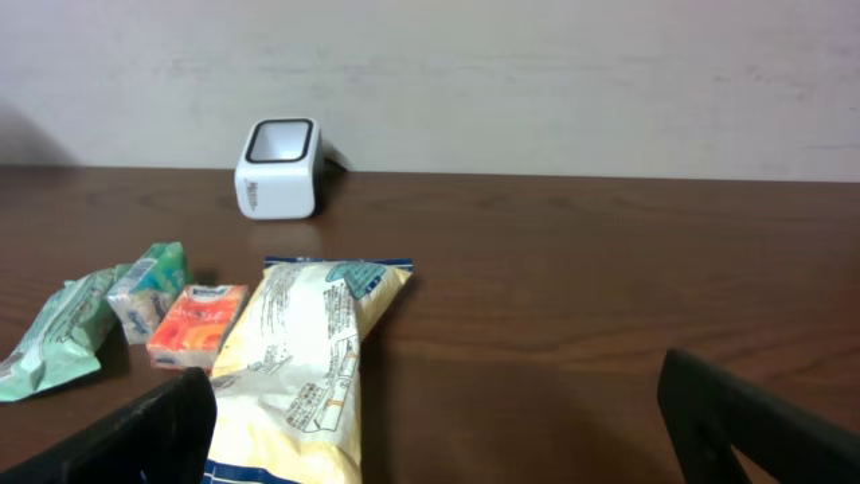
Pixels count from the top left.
(1) In this gripper-camera shot, is the teal packet at (144, 291) positioned more than 62 cm from the fingertips, measured point to point?
Solution: No
(2) is the chip bag at (285, 371) on the left or right of the robot's hand in this shot?
Solution: left
(3) If the chip bag at (285, 371) were picked up and set down at the green packet at (51, 358), which way would it have moved across the image: left or right?
Solution: left
(4) Toward the orange packet at (183, 343): must the green packet at (51, 358) shift left or right in the frame?
Solution: right
(5) The teal packet at (144, 291) is the goal: which vertical direction on screen gets the chip bag at (285, 371) there?
Solution: up
(6) Say the robot moves its gripper 31 cm forward in the direction it's pointing. Would the fingertips end up short of where they'd be level with the orange packet at (183, 343)?
Solution: No
